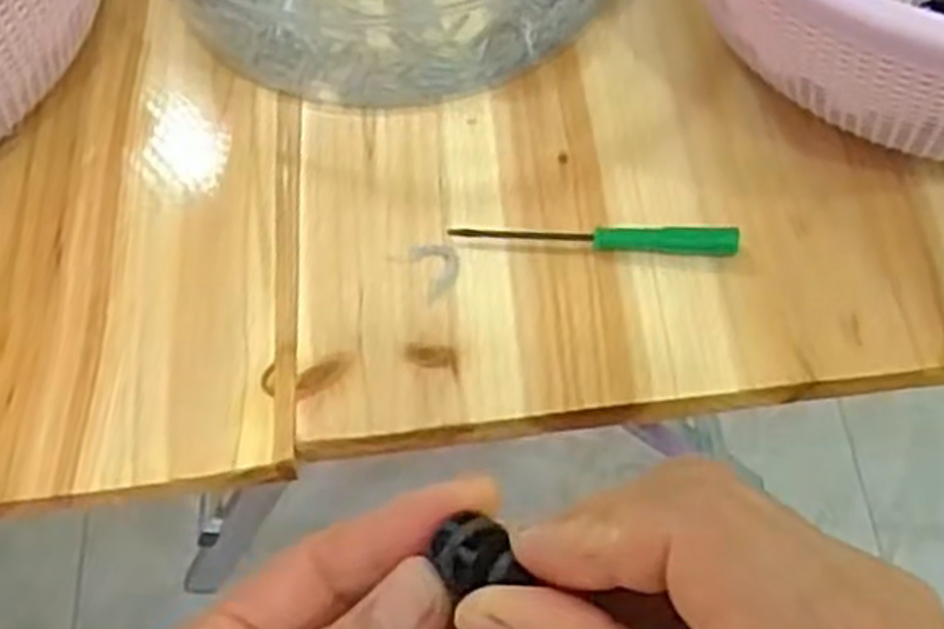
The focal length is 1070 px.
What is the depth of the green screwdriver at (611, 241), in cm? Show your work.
Edges: (450, 236), (740, 236)
Real span parallel to the image plane ≈ 9.9 cm
Span in the image = 740 − 450 = 290 px
Depth = focal length × real span ÷ span in the image = 1070 × 9.9 ÷ 290 = 36.5 cm
